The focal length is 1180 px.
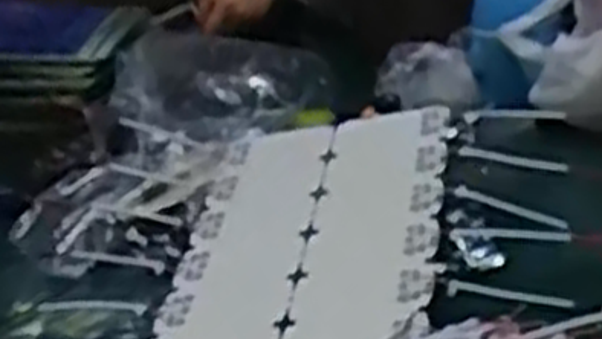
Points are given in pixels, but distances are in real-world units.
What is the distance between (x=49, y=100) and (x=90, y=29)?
102 mm

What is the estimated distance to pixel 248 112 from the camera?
1.04 m

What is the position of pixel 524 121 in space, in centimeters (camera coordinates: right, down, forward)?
(16.9, -3.6, 90.1)

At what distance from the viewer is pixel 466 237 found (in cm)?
77.9

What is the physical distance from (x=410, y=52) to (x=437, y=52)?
0.02 meters

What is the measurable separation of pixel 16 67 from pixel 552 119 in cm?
56.8

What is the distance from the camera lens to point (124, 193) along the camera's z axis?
0.92 m

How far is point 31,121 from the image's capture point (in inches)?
49.24

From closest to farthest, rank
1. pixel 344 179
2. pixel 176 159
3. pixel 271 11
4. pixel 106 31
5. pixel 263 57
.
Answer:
pixel 344 179
pixel 176 159
pixel 263 57
pixel 106 31
pixel 271 11

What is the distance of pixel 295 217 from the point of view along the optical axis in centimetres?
82.8

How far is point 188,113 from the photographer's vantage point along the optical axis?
1037mm

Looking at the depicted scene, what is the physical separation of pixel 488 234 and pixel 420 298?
0.293ft

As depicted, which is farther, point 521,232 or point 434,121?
point 434,121

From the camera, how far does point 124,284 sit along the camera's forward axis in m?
0.89

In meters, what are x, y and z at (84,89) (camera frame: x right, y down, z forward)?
(-0.227, -0.085, 1.233)

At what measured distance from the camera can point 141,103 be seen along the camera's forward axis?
3.334 ft

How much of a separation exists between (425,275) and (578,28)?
0.32 metres

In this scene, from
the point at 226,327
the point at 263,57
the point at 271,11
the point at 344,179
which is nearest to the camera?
the point at 226,327

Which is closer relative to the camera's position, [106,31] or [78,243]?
[78,243]

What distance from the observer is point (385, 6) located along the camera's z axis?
123.9cm

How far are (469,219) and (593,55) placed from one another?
20.2 cm

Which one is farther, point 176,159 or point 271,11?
point 271,11

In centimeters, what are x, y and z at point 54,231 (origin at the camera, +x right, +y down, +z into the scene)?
(-19.0, 4.8, 89.9)
